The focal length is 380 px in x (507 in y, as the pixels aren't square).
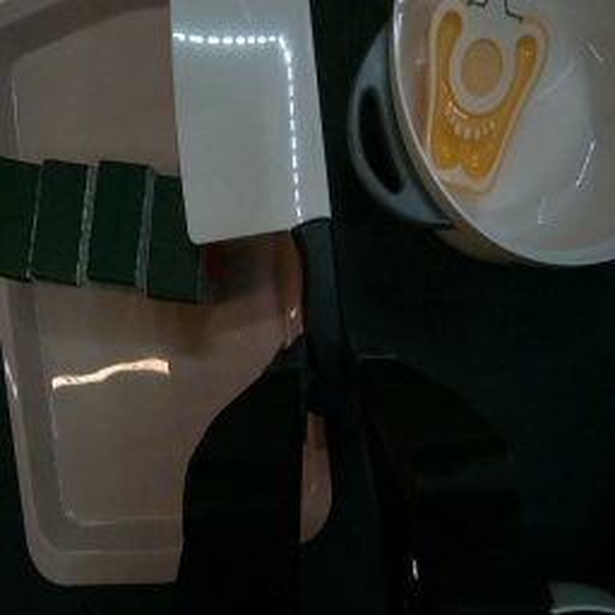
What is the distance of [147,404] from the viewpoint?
19.0 cm

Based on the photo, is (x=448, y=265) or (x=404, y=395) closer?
(x=404, y=395)

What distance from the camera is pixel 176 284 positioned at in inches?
5.77

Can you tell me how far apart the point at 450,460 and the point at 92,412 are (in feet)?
0.599

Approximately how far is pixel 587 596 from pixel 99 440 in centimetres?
22.6

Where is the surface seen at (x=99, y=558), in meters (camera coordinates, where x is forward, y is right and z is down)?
(0.186, -0.103, 0.093)

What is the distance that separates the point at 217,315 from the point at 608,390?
0.620 ft

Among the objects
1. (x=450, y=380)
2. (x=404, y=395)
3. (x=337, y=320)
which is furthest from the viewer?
(x=450, y=380)

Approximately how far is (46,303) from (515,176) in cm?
23.2

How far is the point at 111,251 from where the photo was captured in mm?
147

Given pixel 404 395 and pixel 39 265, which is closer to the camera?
pixel 404 395

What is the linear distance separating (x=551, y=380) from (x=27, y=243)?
9.27 inches

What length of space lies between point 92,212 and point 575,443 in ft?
0.741

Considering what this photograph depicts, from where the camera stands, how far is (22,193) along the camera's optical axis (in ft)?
0.505

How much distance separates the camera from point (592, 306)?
0.583ft

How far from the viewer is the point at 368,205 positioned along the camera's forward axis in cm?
18.8

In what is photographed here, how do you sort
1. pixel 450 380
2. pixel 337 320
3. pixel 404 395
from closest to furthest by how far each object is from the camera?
pixel 404 395
pixel 337 320
pixel 450 380

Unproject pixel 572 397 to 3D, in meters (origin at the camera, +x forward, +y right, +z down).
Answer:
(0.176, 0.125, 0.031)

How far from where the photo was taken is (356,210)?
188 millimetres

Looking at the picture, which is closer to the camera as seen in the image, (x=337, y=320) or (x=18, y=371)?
(x=337, y=320)

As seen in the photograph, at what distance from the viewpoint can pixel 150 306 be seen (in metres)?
0.192

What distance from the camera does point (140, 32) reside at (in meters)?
0.200

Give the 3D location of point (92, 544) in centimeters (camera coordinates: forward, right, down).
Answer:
(18.7, -10.7, 8.8)
